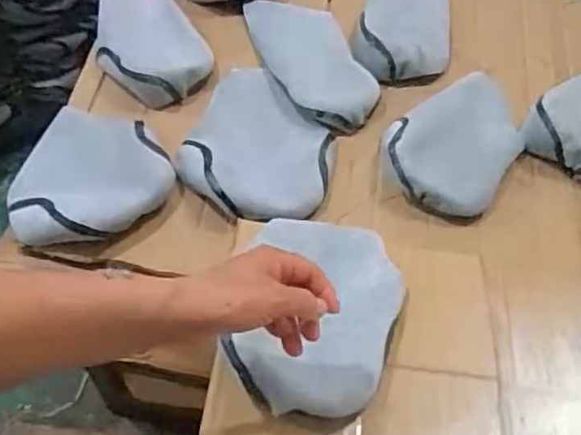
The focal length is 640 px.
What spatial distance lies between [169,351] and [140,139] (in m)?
0.298

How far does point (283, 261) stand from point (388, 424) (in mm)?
225

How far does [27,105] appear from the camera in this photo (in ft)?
5.217

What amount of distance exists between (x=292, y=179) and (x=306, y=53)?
0.212 metres

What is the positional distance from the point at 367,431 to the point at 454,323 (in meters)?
0.158

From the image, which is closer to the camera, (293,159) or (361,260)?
(361,260)

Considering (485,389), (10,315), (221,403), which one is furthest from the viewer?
(485,389)

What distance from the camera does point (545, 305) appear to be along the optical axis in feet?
2.289

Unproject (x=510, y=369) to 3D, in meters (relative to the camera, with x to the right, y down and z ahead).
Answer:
(0.228, 0.158, 0.654)

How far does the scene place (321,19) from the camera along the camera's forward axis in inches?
38.67

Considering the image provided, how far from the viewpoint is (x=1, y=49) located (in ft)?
4.730

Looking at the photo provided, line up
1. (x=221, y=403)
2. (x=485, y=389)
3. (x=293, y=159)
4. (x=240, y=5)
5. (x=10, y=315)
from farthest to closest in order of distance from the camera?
(x=240, y=5)
(x=293, y=159)
(x=485, y=389)
(x=221, y=403)
(x=10, y=315)

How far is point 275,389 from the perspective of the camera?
0.568 meters

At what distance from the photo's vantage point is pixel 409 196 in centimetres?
87.0

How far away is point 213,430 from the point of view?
562 millimetres

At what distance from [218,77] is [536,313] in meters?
0.580

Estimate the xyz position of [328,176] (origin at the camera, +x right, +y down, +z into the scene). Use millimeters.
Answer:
(54, -58, 902)

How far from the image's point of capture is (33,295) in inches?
15.93

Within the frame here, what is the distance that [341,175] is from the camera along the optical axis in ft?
2.993

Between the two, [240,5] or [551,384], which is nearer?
[551,384]

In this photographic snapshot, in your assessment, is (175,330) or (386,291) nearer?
(175,330)

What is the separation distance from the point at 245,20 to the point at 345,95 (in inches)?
10.20

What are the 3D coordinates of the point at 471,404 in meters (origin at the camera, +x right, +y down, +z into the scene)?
(0.180, 0.186, 0.626)
